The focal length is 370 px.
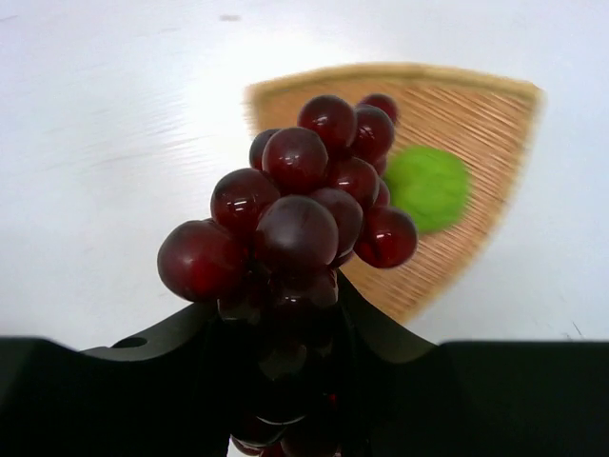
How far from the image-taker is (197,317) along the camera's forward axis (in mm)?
94

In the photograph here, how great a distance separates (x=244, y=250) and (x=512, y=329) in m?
0.330

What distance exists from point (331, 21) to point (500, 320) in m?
0.304

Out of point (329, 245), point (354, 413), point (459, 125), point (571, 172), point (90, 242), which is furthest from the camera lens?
point (90, 242)

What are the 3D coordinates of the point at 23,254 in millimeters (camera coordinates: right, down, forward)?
(-270, 20, 353)

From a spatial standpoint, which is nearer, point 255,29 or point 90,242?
point 255,29

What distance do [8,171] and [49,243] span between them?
75mm

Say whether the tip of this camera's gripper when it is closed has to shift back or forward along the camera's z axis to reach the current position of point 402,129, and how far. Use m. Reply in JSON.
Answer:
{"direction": "forward", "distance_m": 0.147}

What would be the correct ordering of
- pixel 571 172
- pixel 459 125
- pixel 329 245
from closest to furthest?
1. pixel 329 245
2. pixel 459 125
3. pixel 571 172

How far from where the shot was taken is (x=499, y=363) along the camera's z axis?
3.3cm

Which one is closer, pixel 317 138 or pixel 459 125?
pixel 317 138

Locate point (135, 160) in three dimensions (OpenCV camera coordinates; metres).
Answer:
(-0.153, -0.067, 0.335)

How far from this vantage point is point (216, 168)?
334 millimetres

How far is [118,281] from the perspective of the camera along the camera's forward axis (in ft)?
1.157

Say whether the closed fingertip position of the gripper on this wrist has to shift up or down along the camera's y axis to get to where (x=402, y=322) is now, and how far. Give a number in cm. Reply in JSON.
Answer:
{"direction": "down", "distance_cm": 6.2}

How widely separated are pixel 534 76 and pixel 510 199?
0.104 meters

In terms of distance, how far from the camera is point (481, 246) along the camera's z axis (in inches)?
12.95

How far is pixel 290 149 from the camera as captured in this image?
0.343 ft

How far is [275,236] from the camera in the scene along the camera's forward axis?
0.290 feet

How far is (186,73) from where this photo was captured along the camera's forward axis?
323mm

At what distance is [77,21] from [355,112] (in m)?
0.320

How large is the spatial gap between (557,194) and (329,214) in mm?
314

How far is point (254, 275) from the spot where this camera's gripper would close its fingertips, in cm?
4.8

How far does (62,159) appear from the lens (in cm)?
33.8

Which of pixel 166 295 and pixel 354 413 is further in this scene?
pixel 166 295

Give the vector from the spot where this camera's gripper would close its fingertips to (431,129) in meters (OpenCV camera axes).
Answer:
(0.107, -0.100, 0.146)

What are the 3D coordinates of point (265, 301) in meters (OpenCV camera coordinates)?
(-0.010, 0.018, 0.098)
